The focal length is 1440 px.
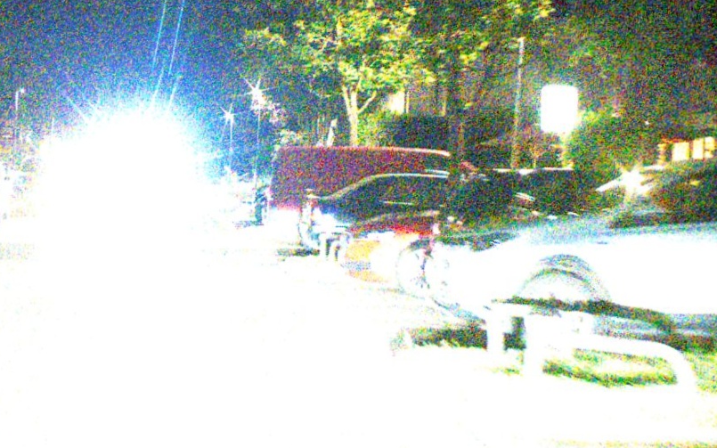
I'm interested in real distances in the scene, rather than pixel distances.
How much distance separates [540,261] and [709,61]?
31020mm

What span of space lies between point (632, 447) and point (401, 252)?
9362 mm

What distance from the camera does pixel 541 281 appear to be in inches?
472

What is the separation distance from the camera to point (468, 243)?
12.3 m

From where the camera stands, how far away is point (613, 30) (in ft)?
119

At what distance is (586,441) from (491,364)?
6.90 ft

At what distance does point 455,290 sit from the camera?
12551mm

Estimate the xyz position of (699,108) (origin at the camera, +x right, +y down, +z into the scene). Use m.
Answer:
(9.66, -3.18, 42.36)

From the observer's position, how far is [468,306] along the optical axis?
12.1 meters

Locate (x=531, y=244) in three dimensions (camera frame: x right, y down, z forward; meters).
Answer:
(1.39, 0.16, 11.96)

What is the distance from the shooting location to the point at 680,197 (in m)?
12.1

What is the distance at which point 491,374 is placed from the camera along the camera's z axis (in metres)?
9.58

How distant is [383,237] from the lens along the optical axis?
17.5 m

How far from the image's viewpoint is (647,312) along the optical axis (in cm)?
1202

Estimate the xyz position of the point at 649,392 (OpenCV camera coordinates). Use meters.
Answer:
(1.71, 0.95, 8.83)
